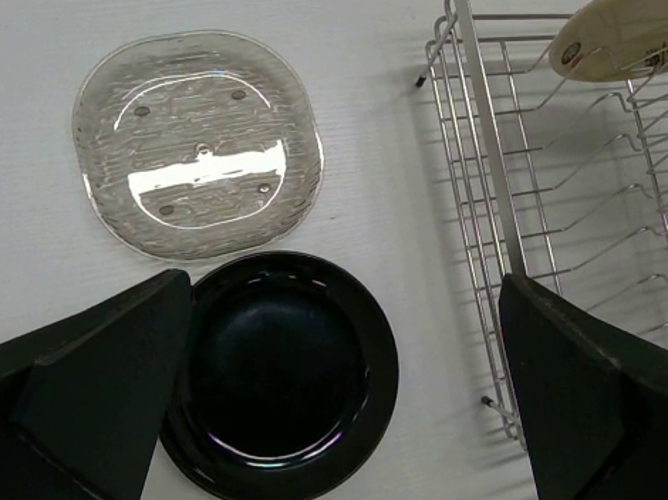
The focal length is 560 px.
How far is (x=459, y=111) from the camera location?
0.416 meters

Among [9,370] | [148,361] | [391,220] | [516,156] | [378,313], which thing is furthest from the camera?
[516,156]

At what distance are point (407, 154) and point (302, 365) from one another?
0.166 meters

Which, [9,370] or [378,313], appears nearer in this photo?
[9,370]

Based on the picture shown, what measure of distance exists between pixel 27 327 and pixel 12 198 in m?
0.076

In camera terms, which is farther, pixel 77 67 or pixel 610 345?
pixel 77 67

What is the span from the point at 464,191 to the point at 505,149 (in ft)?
0.161

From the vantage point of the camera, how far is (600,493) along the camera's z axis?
8.6 centimetres

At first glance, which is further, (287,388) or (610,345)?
(287,388)

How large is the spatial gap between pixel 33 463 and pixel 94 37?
0.337 meters

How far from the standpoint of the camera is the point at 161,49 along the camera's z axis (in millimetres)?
362

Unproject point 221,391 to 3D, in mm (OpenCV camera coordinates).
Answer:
(-67, 84, 340)

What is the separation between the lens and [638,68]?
376mm

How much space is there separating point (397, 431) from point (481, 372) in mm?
73

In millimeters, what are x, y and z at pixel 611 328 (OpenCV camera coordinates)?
(51, 14, 100)

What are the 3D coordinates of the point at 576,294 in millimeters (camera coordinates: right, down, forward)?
(186, 34, 420)

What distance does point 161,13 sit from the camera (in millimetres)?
368

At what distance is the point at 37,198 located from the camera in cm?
33.8

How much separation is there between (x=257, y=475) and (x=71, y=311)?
14.6 cm

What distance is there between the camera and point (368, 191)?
1.277 ft

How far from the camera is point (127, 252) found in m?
0.347

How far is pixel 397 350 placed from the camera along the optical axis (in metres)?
0.381

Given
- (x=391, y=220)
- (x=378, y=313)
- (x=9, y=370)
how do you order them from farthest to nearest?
1. (x=391, y=220)
2. (x=378, y=313)
3. (x=9, y=370)
